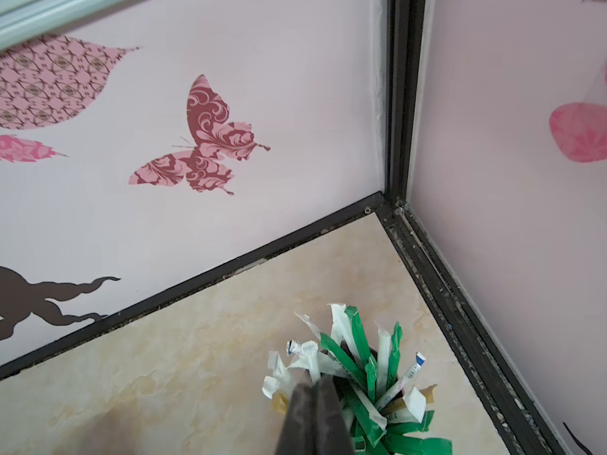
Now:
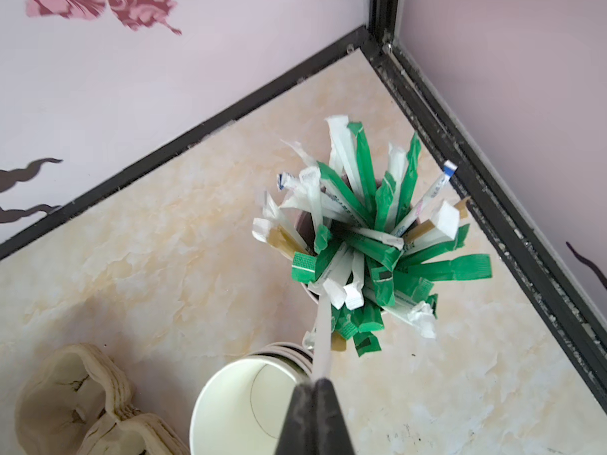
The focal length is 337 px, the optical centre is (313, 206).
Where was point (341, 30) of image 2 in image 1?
[360, 194]
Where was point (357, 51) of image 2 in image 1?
[373, 213]
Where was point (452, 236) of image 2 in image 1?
[419, 419]
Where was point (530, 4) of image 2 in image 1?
[500, 217]
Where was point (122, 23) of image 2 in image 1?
[191, 188]
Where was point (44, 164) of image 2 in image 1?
[106, 280]
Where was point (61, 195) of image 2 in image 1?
[111, 307]
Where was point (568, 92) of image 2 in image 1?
[537, 289]
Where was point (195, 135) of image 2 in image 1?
[230, 267]
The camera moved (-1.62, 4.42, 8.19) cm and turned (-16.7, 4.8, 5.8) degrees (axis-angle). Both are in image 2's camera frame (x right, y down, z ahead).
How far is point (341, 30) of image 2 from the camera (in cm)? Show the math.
Same point in image 1: (360, 194)
Lens distortion: small, but non-square pixels can throw off triangulation
Estimated depth ≈ 51.1 cm
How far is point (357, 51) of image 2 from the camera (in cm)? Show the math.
Same point in image 1: (373, 213)
Lens distortion: small, but non-square pixels can throw off triangulation
Estimated depth ≈ 48.3 cm
